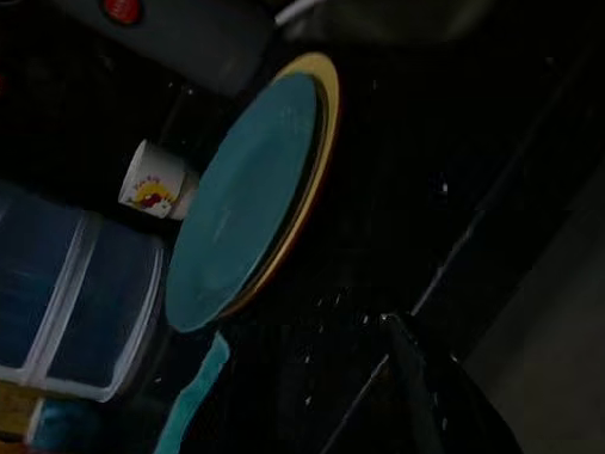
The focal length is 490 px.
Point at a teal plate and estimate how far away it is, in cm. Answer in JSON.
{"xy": [241, 201], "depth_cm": 40.5}
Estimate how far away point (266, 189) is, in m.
0.365
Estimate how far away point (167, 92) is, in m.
0.660
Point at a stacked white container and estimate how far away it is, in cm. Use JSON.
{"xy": [34, 296], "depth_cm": 51.4}
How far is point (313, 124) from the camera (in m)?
0.305
